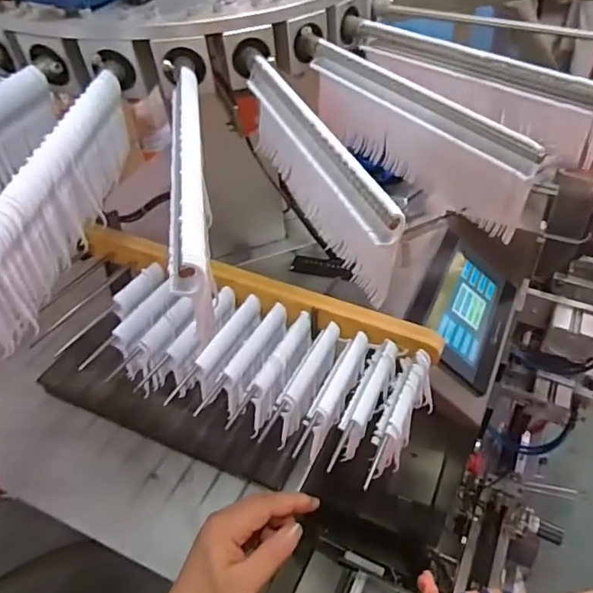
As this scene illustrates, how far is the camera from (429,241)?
68.8 cm

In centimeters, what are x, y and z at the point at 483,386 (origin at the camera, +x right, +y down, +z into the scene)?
(24.1, 11.4, 63.0)

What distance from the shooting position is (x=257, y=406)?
1.423 feet

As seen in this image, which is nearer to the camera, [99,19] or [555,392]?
[99,19]

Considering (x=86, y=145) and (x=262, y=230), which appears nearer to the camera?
(x=86, y=145)

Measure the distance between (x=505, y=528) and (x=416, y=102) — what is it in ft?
3.07

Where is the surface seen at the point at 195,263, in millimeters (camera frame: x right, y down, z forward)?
(-47, -16, 253)

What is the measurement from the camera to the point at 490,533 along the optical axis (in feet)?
3.22

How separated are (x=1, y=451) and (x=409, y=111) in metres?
0.52

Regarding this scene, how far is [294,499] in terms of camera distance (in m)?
0.40

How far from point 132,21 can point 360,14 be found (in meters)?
0.20

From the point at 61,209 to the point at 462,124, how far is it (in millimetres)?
263

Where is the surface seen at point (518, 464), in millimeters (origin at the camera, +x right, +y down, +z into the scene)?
(502, 379, 1107)

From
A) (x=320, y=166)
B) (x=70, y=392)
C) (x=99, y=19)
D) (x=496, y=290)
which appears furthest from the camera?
(x=496, y=290)

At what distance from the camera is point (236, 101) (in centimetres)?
43.7

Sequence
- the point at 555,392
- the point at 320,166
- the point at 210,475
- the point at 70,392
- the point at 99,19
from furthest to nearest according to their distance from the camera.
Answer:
1. the point at 555,392
2. the point at 70,392
3. the point at 210,475
4. the point at 99,19
5. the point at 320,166

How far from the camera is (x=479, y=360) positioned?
2.116 ft

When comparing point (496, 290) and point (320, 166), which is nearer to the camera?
point (320, 166)

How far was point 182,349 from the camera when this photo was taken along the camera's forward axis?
459mm

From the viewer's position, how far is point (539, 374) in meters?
0.99

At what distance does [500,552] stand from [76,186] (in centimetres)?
100.1

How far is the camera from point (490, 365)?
2.134 ft
